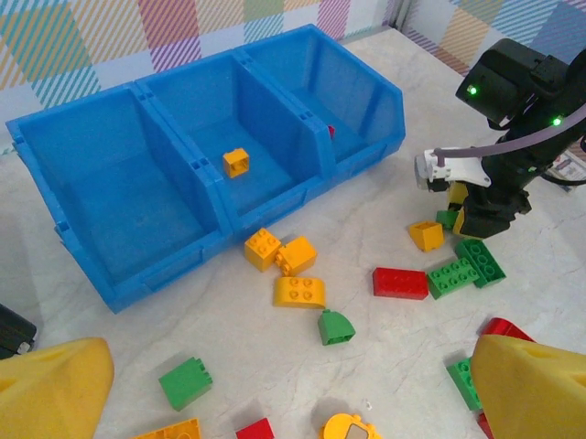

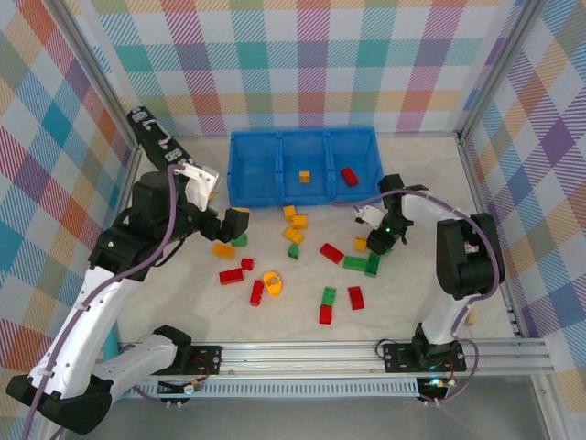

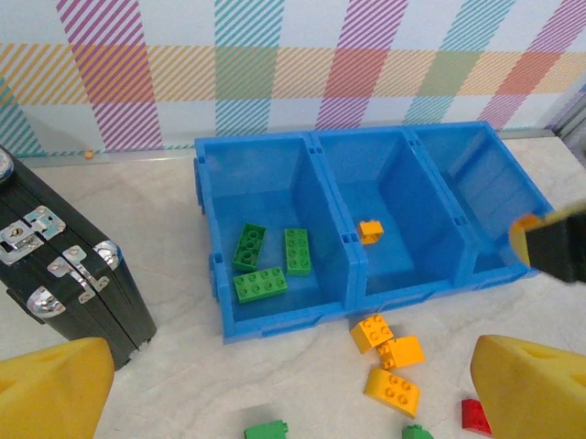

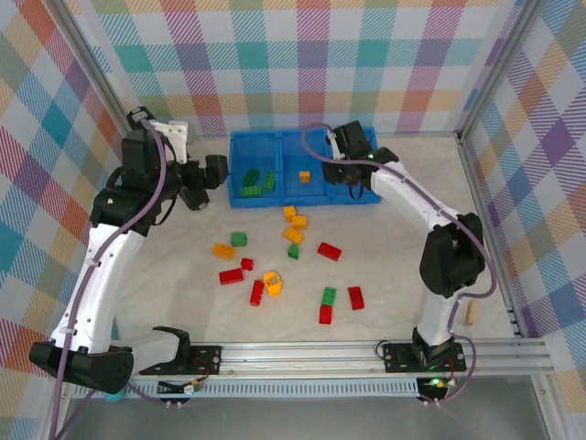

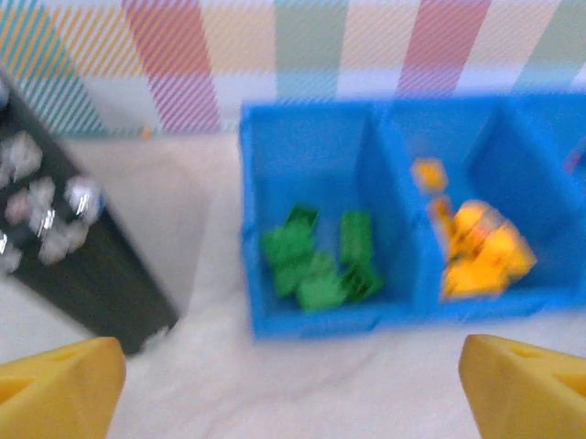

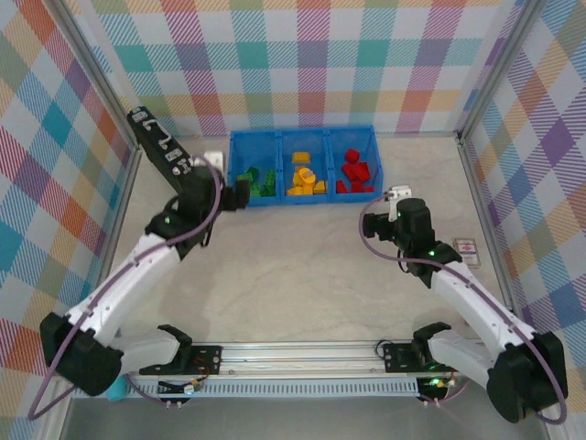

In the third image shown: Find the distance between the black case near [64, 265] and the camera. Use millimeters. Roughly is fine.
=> 232
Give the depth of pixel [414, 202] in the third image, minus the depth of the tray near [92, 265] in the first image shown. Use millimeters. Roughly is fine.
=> 175
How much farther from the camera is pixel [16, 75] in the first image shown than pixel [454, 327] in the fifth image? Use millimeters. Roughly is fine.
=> 115
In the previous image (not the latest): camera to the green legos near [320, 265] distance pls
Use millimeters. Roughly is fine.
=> 378
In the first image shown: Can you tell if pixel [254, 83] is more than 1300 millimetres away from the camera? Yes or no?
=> no
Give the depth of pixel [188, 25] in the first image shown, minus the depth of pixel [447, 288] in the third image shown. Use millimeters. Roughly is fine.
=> 117
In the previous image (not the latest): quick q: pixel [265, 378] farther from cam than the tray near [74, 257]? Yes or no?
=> yes
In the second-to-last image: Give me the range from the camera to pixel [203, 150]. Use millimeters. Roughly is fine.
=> 510
